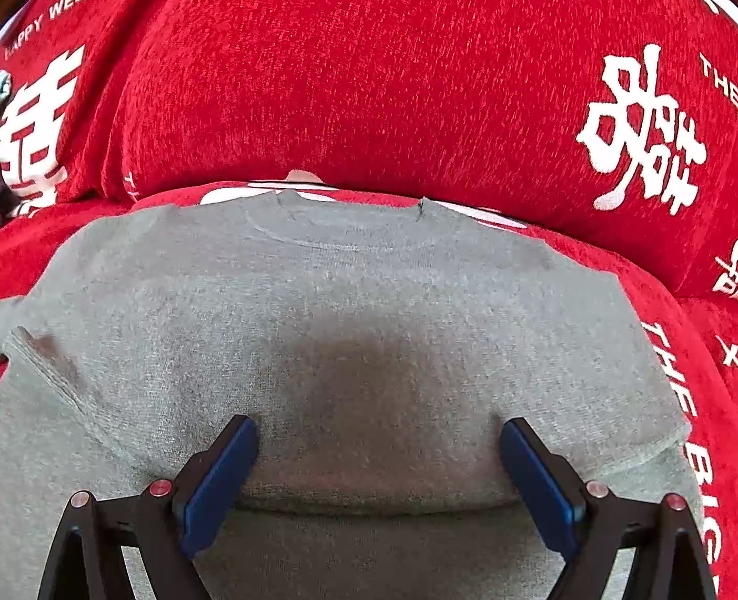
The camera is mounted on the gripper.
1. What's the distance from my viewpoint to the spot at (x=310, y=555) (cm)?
7.8 centimetres or so.
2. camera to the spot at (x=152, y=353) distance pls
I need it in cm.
About 13.1 centimetres from the camera.
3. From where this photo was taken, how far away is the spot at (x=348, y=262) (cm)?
The depth is 19.5 centimetres.
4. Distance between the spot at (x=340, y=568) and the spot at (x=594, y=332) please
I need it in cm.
About 18.6 centimetres.
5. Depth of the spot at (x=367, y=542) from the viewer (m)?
0.083 metres.
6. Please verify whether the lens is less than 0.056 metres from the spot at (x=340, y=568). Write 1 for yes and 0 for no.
0
